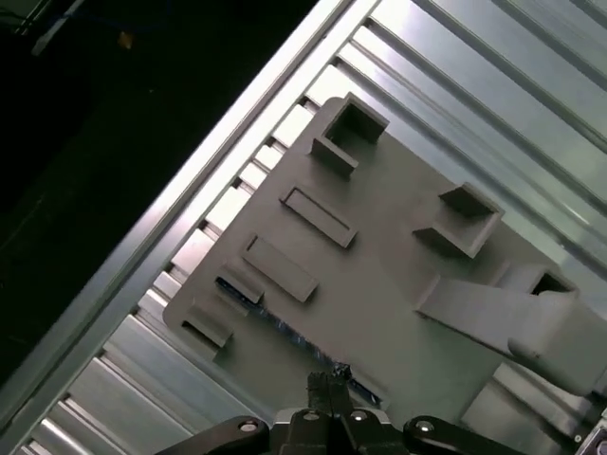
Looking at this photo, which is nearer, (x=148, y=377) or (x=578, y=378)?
(x=578, y=378)

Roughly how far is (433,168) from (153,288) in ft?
0.730

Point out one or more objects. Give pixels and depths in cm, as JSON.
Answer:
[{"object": "fixture plate", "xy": [380, 275], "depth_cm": 27.0}]

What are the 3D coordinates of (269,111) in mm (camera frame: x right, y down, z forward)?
(-24, -90, 280)

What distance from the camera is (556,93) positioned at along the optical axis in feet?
0.936

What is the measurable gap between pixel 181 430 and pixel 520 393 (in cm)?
25.1

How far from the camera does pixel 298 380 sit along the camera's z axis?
0.873 feet

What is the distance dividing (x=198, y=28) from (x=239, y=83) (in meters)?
0.203

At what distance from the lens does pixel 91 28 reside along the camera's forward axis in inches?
42.23

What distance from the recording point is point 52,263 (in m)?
1.031

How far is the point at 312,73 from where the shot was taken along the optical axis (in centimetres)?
28.1

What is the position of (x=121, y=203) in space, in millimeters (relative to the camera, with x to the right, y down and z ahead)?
(-501, -82, 1041)

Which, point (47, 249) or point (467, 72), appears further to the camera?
point (47, 249)

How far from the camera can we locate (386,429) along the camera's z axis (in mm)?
112

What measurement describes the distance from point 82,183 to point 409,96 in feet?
3.379

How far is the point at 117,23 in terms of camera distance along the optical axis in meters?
1.075

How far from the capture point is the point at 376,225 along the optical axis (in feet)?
0.888

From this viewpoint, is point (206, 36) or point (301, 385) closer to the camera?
point (301, 385)
